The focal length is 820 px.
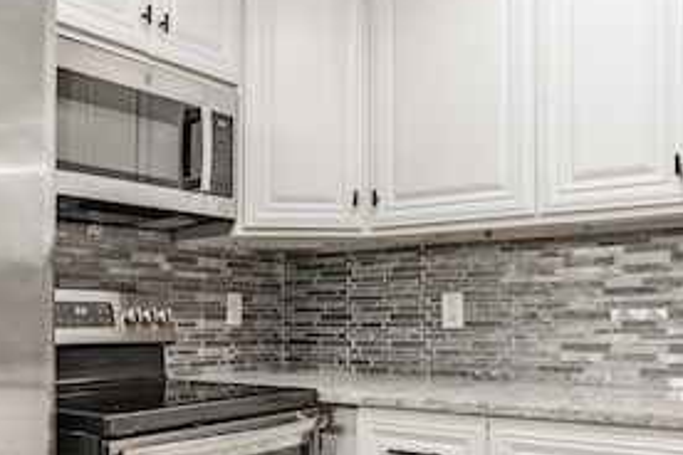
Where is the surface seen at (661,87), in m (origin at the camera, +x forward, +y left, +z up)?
(2.21, -0.79, 0.33)

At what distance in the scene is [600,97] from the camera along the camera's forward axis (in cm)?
229

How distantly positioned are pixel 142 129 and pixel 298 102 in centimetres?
61

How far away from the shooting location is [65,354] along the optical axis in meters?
2.13

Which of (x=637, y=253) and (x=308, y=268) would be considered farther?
(x=308, y=268)

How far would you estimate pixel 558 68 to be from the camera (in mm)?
2353

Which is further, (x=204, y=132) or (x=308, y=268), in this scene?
(x=308, y=268)

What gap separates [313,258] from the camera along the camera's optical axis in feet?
10.2

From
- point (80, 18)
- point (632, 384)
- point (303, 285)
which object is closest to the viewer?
point (80, 18)

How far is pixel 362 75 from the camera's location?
8.81 ft

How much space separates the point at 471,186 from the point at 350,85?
525 mm

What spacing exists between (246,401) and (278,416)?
5.2 inches

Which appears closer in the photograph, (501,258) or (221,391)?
(221,391)

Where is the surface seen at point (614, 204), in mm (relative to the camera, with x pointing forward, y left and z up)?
(2233, -695, 50)

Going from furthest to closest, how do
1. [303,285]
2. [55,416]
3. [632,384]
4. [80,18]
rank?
1. [303,285]
2. [632,384]
3. [80,18]
4. [55,416]

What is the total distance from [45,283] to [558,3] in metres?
1.57

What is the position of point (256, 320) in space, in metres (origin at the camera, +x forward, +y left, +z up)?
(3.02, 0.32, -0.35)

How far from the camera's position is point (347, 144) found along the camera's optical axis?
2.65m

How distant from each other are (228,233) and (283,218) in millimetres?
175

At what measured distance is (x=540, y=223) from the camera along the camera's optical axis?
93.0 inches

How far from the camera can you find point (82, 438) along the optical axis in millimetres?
1597

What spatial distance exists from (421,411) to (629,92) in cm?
97

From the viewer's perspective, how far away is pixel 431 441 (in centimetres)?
207
